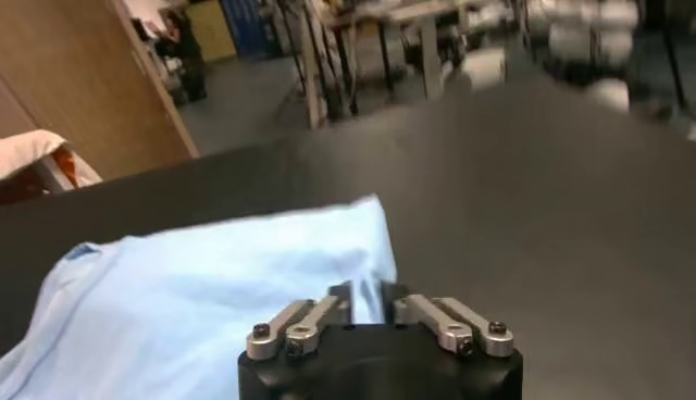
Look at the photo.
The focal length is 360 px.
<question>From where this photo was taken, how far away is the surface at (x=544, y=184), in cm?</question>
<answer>31.2 cm</answer>
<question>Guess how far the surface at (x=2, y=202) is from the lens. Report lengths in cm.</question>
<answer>97.5 cm</answer>
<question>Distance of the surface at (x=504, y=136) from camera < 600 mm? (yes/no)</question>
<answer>yes</answer>
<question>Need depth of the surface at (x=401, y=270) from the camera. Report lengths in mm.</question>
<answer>266 mm</answer>
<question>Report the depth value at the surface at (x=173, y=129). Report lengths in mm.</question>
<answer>1903 mm</answer>
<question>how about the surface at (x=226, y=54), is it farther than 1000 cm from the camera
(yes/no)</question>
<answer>no</answer>
